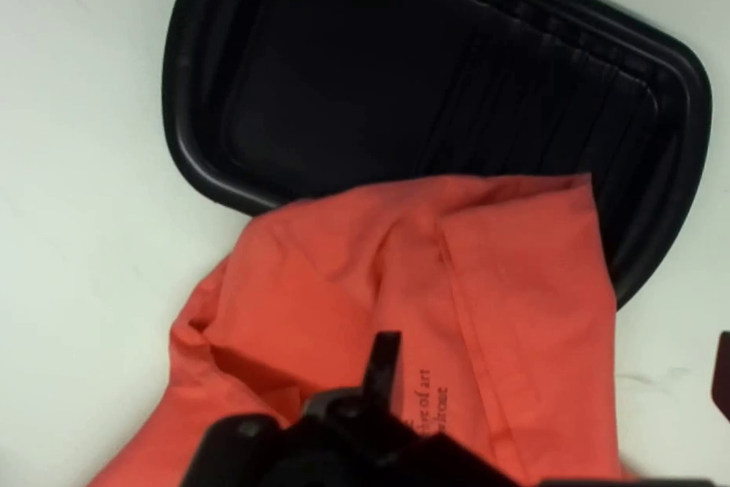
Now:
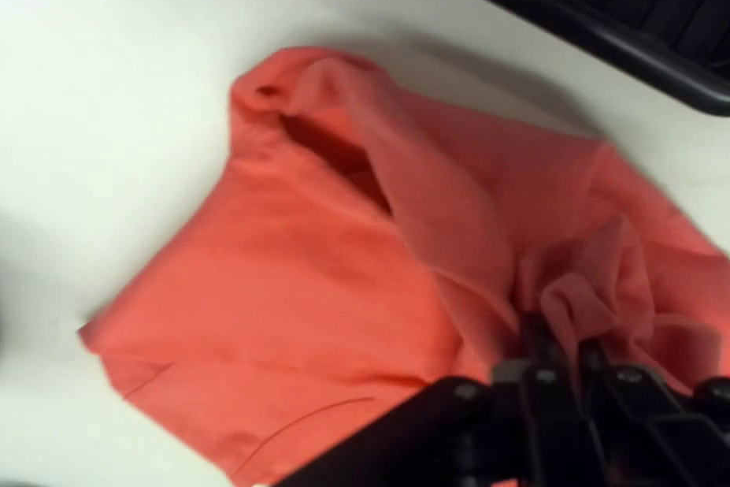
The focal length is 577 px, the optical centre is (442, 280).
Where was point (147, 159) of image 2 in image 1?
[100, 389]
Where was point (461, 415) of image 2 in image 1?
on the gripper
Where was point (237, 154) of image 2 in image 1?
[175, 383]
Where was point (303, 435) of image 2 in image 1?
out of view
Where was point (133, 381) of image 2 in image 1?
out of view
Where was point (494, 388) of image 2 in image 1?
on the gripper
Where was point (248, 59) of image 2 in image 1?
[187, 309]
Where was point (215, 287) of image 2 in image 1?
out of view
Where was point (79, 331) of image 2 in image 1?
out of view
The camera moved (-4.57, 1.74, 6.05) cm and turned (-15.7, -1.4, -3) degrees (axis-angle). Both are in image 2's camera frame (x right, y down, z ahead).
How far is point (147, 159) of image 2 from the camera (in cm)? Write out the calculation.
Same point in image 1: (100, 389)
Lens distortion: small
With the camera's turn undone = (100, 389) rotated by (15.7, 1.4, 3) degrees = (121, 212)
Parallax in y = 212 - 159 = 53 px
Pixels from centre = 212 - 280 = -68 px
Depth = (focal length × move down - pixels from centre × move ahead) / parallax = (577 × 1.74 - (-68) × 6.05) / 53 = (1003.98 - (-411.4)) / 53 = 1415.38 / 53 = 26.7 cm
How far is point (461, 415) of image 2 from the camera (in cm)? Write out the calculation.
Same point in image 1: it moves with the camera, so can't triangulate
Depth ≈ 11.3 cm
